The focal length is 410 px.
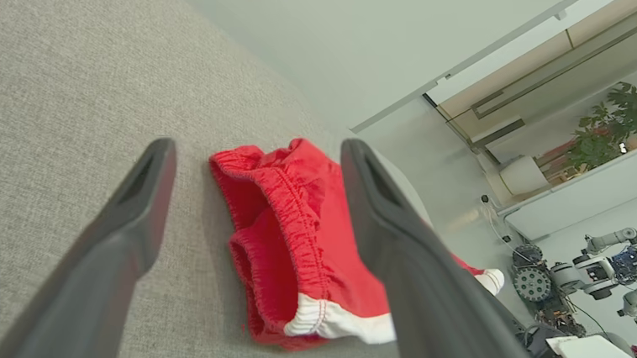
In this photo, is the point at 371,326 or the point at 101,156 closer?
the point at 101,156

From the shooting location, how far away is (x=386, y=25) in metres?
0.785

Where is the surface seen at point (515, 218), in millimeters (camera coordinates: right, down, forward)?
(1480, 285, 3458)

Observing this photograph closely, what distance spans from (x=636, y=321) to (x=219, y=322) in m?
3.705

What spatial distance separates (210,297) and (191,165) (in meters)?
0.082

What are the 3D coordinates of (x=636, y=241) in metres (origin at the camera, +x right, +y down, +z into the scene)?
(1.953, 0.376, 2.897)

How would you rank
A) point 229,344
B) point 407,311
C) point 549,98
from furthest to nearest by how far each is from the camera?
1. point 549,98
2. point 229,344
3. point 407,311

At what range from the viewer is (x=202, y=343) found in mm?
216

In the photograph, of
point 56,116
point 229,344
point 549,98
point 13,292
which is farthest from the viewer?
point 549,98

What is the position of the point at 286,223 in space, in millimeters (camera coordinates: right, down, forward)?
(-17, 24, 225)

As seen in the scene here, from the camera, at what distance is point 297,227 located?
0.742 feet

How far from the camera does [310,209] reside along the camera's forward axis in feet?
0.781

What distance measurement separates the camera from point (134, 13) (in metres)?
0.288

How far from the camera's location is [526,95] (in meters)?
3.920

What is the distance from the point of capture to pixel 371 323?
0.250 meters

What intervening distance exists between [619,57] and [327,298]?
446.9 cm

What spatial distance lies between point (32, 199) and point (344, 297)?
0.163m

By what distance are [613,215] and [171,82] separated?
391.6 cm

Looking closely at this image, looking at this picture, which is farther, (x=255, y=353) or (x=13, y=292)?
(x=255, y=353)

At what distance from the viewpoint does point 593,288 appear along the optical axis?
2.815 meters

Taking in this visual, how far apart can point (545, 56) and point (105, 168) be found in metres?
4.100

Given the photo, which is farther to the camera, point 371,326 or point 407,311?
point 371,326

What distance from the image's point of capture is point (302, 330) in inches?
8.61
